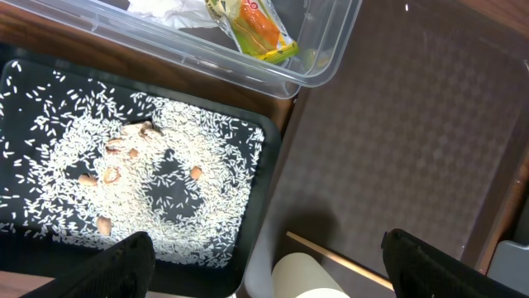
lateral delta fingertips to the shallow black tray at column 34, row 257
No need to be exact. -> left: 22 cm
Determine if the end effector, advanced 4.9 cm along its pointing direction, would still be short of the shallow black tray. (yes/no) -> yes
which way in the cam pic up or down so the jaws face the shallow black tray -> down
